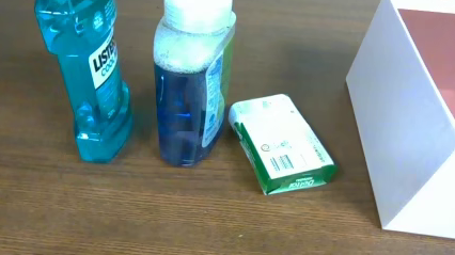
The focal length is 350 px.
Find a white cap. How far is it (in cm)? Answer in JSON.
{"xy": [198, 5], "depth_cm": 20.3}
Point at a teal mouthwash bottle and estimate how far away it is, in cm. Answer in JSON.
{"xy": [74, 8], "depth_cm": 18.8}
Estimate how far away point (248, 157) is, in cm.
29.5
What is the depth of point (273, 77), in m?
0.372
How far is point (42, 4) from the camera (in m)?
0.186
